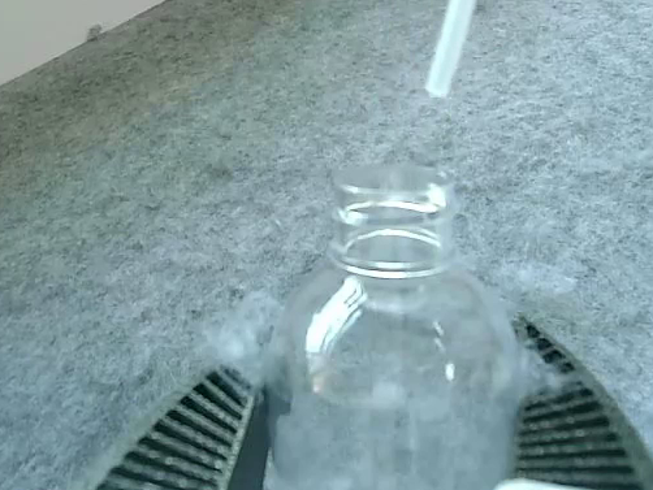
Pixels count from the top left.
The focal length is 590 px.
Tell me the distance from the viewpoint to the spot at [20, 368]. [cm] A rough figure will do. 24 centimetres
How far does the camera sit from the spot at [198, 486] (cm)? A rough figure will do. 9 centimetres
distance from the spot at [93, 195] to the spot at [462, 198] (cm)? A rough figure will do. 19 centimetres
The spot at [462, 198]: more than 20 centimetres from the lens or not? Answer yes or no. yes
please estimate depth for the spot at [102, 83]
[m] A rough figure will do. 0.40 metres
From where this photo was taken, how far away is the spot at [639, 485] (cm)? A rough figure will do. 8 centimetres
